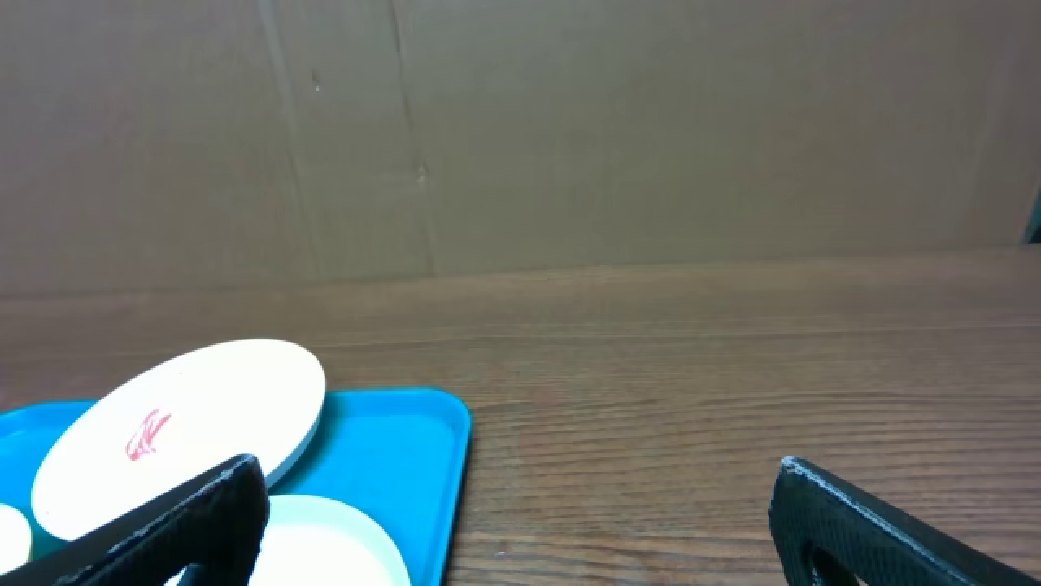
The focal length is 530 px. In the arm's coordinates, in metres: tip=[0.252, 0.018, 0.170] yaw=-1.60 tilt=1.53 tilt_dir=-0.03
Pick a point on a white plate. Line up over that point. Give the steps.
White plate: at (225, 401)
Spot straight below the gripper: below the image
Offset right in the image ≈ -0.254 m
Offset up in the image ≈ 0.270 m
Image right, in the arm's axes = (cos(yaw), sin(yaw)) = (cos(-1.60), sin(-1.60)) = (-0.029, -1.000)
Image up, in the arm's axes = (-sin(yaw), cos(yaw)) = (1.000, -0.029)
Move = offset right · image right + offset up · image up = -0.254 · (-0.029, -1.000) + 0.270 · (1.000, -0.029) = (0.277, 0.246) m
New position = tip + move = (0.252, 0.018) + (0.277, 0.246) = (0.529, 0.264) m
Length of the move = √(0.277² + 0.246²) = 0.370 m
Lined up before moving (within 0.02 m)? 0.370 ≥ 0.02, so no
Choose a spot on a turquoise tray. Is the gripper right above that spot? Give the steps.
Turquoise tray: at (381, 463)
Spot straight below the gripper: below the image
Offset right in the image ≈ -0.110 m
Offset up in the image ≈ 0.199 m
Image right, in the arm's axes = (cos(yaw), sin(yaw)) = (cos(-1.60), sin(-1.60)) = (-0.029, -1.000)
Image up, in the arm's axes = (-sin(yaw), cos(yaw)) = (1.000, -0.029)
Move = offset right · image right + offset up · image up = -0.110 · (-0.029, -1.000) + 0.199 · (1.000, -0.029) = (0.202, 0.104) m
New position = tip + move = (0.252, 0.018) + (0.202, 0.104) = (0.454, 0.122) m
Length of the move = √(0.202² + 0.104²) = 0.227 m
Lined up (within 0.02 m)? 0.227 ≥ 0.02, so no
